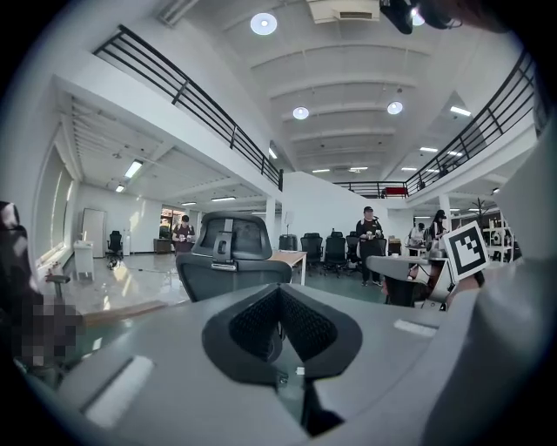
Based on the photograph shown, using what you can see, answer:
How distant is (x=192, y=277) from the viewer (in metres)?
0.51

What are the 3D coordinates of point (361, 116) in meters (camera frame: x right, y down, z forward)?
(3.595, -4.427, 4.205)

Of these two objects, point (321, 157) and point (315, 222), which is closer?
point (315, 222)

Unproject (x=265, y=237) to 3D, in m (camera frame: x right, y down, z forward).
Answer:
(-0.053, 0.075, 0.535)

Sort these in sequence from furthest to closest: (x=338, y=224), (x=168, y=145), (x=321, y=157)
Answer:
1. (x=321, y=157)
2. (x=338, y=224)
3. (x=168, y=145)

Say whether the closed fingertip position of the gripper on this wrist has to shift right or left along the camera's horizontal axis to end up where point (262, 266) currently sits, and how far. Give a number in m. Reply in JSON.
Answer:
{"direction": "left", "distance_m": 0.067}

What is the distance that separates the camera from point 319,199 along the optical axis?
4.63 metres

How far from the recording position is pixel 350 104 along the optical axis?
3813 mm

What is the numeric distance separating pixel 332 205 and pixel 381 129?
4871 millimetres

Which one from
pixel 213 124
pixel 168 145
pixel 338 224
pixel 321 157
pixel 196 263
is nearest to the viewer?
pixel 196 263

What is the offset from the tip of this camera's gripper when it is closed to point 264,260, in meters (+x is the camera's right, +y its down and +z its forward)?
(-0.062, 0.106, 0.387)

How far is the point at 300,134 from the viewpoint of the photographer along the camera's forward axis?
235.50 inches

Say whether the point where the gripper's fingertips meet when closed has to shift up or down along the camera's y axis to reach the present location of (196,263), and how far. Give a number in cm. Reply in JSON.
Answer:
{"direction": "down", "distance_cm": 12.9}

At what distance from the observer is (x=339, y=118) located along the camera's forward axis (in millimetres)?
4646

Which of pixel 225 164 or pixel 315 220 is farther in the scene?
pixel 315 220

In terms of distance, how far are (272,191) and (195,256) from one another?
4037 mm

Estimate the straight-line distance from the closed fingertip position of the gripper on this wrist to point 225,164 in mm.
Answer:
2662

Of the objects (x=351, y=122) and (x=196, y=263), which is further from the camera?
(x=351, y=122)

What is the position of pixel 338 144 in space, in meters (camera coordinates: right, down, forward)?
(3.303, -4.123, 6.277)

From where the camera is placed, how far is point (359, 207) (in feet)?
13.53

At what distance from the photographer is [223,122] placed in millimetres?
2250

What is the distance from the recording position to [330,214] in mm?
4431

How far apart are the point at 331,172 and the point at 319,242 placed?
22.270ft

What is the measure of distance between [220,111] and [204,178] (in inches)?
71.79

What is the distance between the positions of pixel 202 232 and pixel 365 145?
852.7cm

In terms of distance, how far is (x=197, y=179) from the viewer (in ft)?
11.06

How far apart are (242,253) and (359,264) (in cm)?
420.0
